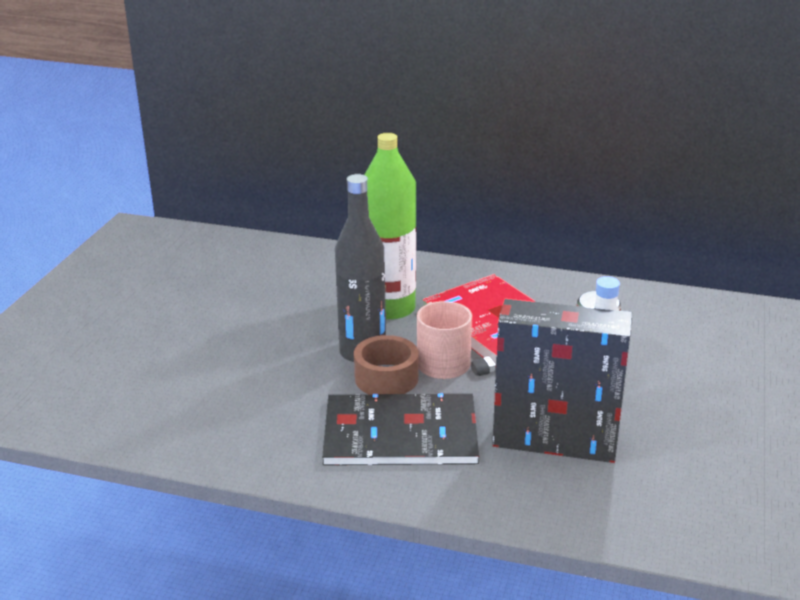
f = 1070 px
Estimate depth: the bottle at pixel (359, 273). (in metres) A rough figure will do. Return JSON.
Answer: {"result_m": 1.6}
Work out how far the box at pixel (560, 379) is from the camera's viewpoint. (in metres) A rough figure will do. Return JSON.
Answer: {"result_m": 1.4}
Work out how far the mug at pixel (444, 345) is from the camera's viewpoint. (in metres) A rough figure will do. Return JSON.
Answer: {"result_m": 1.6}
